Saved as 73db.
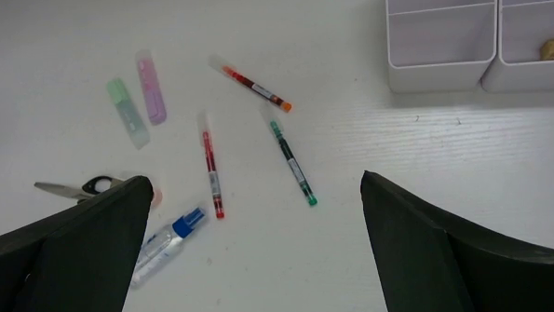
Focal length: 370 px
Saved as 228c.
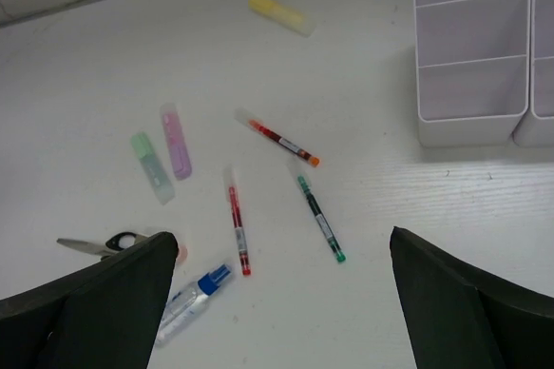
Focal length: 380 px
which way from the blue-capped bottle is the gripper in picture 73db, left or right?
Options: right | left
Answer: right
